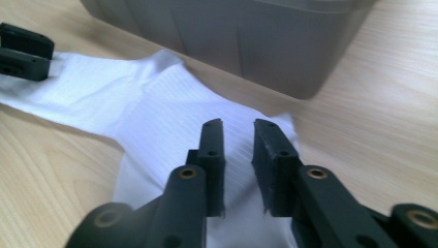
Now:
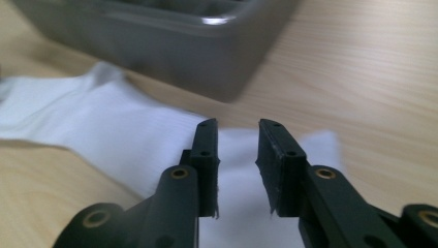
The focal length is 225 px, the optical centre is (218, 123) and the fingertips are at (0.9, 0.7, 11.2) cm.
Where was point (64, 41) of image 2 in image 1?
[117, 21]
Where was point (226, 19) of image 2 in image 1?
out of view
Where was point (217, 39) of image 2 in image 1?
[326, 16]
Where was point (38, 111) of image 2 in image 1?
[88, 94]
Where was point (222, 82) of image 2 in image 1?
[304, 74]
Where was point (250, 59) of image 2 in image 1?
[338, 49]
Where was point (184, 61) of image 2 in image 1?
[262, 46]
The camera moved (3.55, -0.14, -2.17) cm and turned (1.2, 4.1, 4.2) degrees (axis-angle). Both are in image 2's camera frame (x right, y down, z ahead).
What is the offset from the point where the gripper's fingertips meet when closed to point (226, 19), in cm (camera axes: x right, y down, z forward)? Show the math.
Match in image 1: out of view, so can't triangulate
Depth by eye: about 11.9 cm
Right of the camera = (x - centre x) * depth / focal length = (226 - 218) * 11.9 / 225 = 0.4 cm
Down from the camera = (y - centre y) * depth / focal length = (19 - 123) * 11.9 / 225 = -5.5 cm
Offset = (right, down, depth) - fingertips = (0.4, -5.5, 11.9) - (0.9, 0.7, 11.2) = (-0.5, -6.2, 0.7) cm
Between the fingers? no
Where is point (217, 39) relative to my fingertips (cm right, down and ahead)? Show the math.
Match in image 1: (326, 16)
Lens distortion: small
Corrected for the turn = (326, 16) rotated by (-1.2, -4.1, -4.2) degrees = (298, 18)
Shift in x = 298 - 217 = 81 px
Pixels from centre = 298 - 218 = 80 px
Depth = (focal length * move right - pixels from centre * move ahead) / shift = (225 * 3.55 - 80 * (-2.17)) / 81 = (798.75 - (-173.6)) / 81 = 972.35 / 81 = 12.0 cm
Right of the camera = (x - centre x) * depth / focal length = (217 - 218) * 12.0 / 225 = -0.1 cm
Down from the camera = (y - centre y) * depth / focal length = (39 - 123) * 12.0 / 225 = -4.5 cm
Offset = (right, down, depth) - fingertips = (-0.1, -4.5, 12.0) - (0.9, 0.7, 11.2) = (-1.0, -5.2, 0.8) cm
Between the fingers? no
